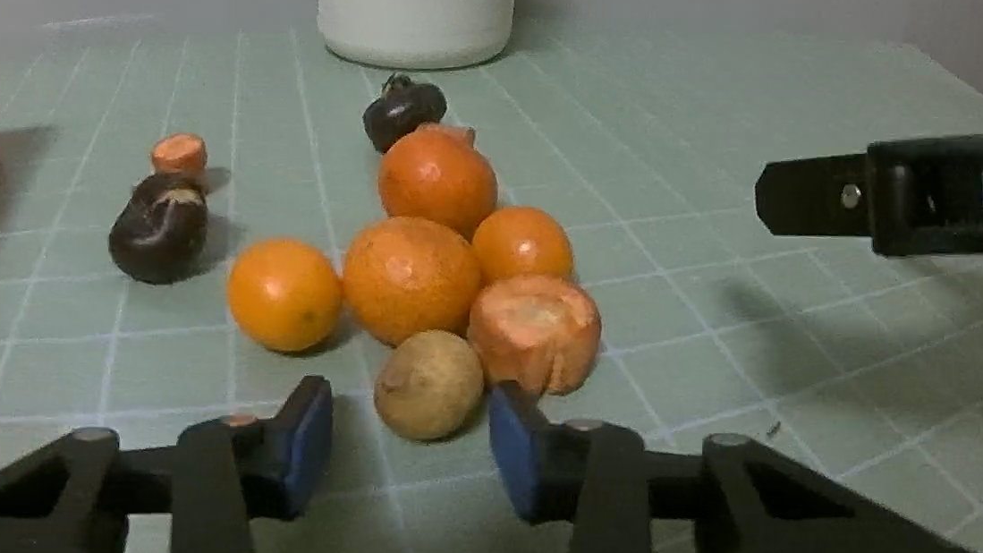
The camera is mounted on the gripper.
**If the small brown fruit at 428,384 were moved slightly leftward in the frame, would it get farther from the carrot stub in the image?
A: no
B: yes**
A

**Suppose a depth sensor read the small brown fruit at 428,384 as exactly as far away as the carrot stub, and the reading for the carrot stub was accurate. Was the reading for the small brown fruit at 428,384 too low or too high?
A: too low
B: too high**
B

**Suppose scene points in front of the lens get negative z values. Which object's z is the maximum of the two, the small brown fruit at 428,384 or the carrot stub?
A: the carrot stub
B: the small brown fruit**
B

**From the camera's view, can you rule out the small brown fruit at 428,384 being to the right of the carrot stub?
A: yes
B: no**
B

